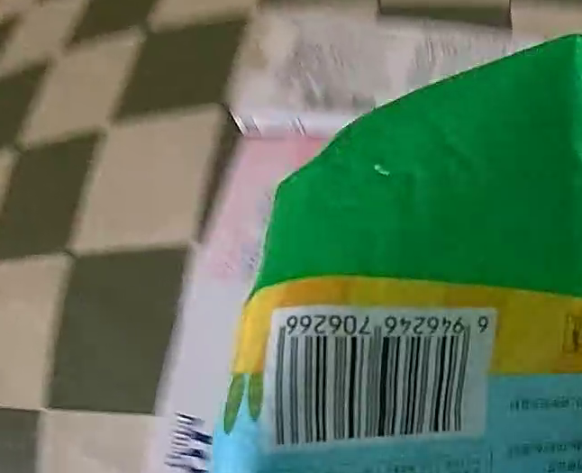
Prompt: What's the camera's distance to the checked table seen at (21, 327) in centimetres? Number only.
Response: 33.5

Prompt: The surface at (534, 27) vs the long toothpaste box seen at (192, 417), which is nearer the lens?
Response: long toothpaste box seen at (192, 417)

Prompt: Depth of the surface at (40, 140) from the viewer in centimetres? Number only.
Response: 40.2

